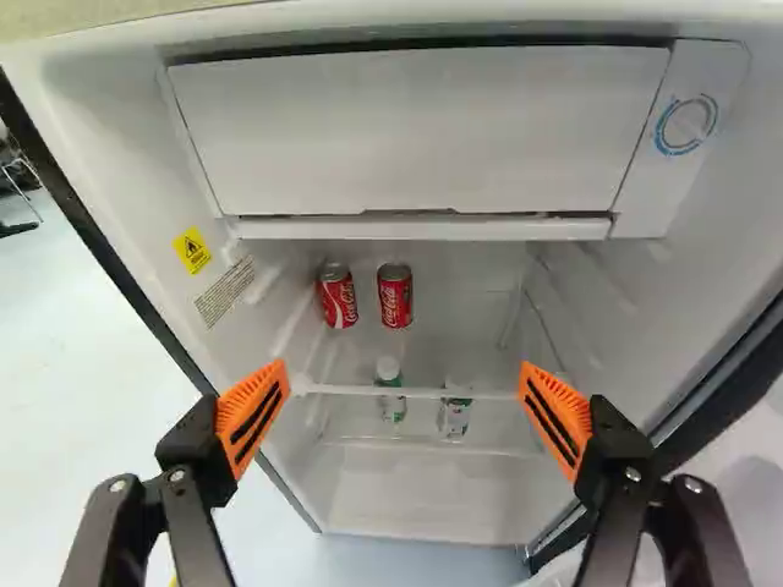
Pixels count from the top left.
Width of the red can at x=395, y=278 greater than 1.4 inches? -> yep
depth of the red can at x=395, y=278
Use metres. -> 0.462
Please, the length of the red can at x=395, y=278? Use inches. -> 4.4
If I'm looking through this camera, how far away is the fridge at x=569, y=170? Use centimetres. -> 22.0
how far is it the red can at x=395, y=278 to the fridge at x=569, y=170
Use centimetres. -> 28.6
